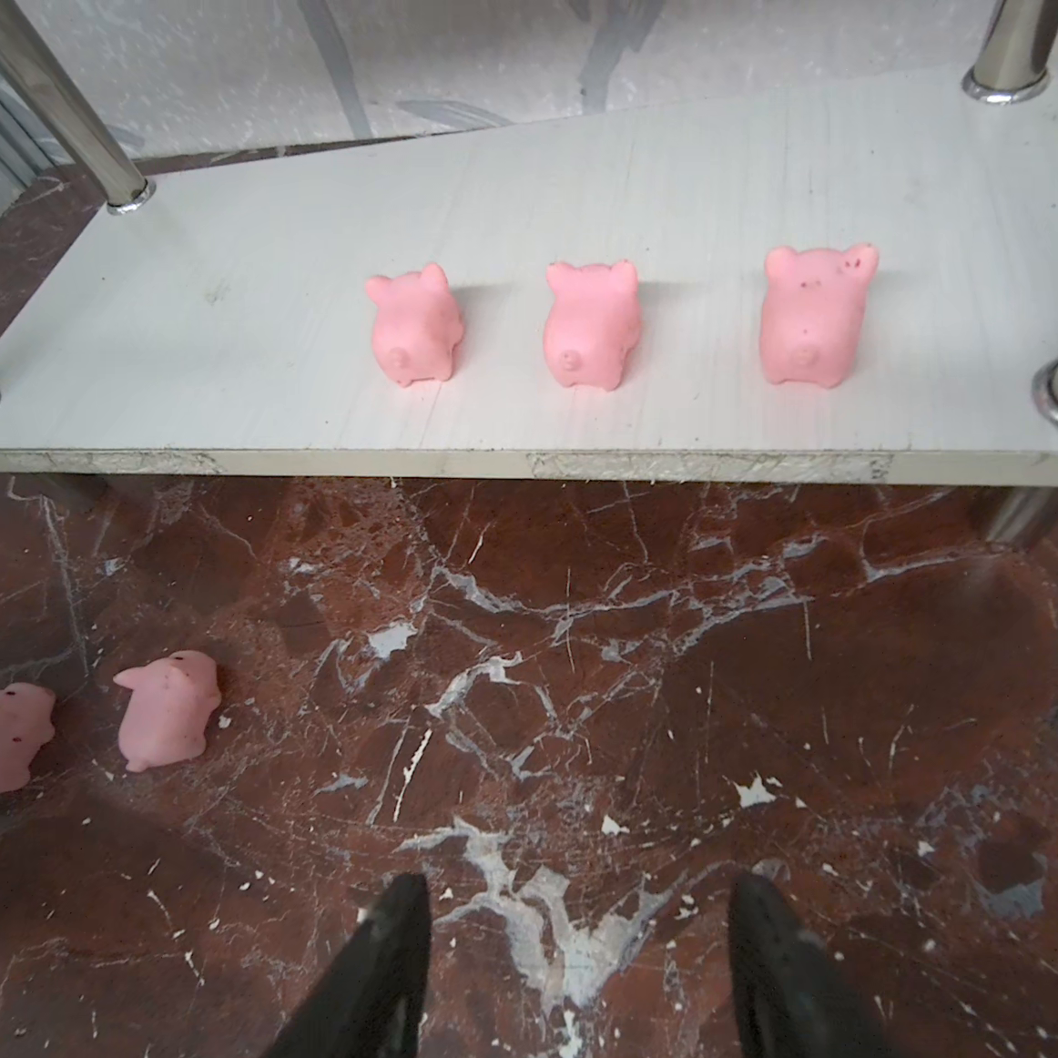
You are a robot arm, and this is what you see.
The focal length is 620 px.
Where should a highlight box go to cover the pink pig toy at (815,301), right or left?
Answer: Right.
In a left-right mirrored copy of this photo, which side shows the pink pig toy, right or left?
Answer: Left.
